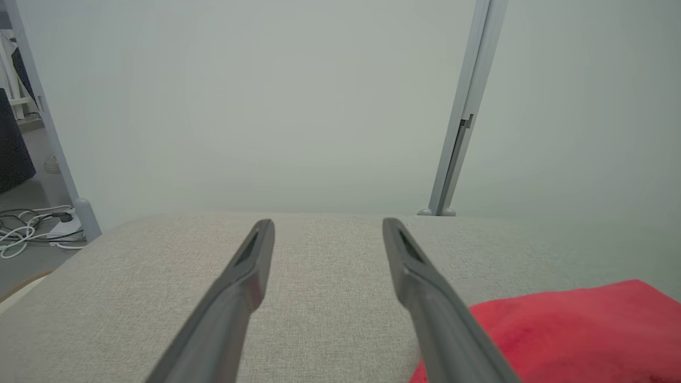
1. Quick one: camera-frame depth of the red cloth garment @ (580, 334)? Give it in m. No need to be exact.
0.18 meters from the camera.
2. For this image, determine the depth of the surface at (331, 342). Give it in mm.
229 millimeters.
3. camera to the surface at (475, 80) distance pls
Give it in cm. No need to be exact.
Estimated at 67 centimeters.
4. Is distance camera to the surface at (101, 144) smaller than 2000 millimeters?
Yes
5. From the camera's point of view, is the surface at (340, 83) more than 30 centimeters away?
Yes
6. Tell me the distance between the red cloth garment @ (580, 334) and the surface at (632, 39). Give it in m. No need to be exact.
Looks like 0.84 meters.
